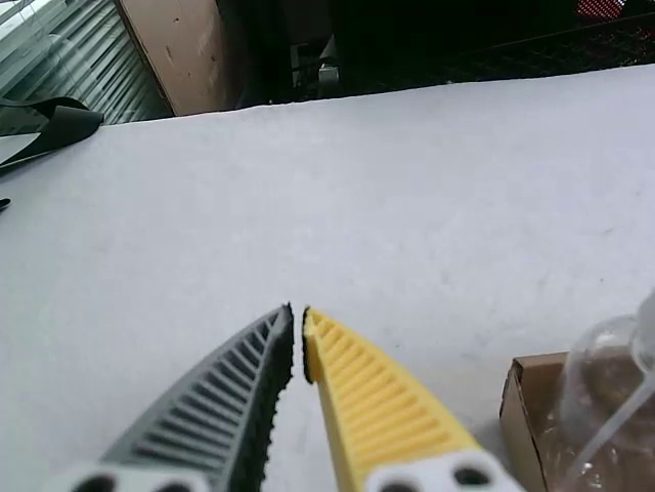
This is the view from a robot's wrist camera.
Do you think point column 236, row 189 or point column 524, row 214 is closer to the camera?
Point column 524, row 214
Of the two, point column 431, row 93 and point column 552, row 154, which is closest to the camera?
Point column 552, row 154
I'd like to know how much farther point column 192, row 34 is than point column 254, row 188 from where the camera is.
Approximately 0.794 meters
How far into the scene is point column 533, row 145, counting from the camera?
Approximately 0.329 meters
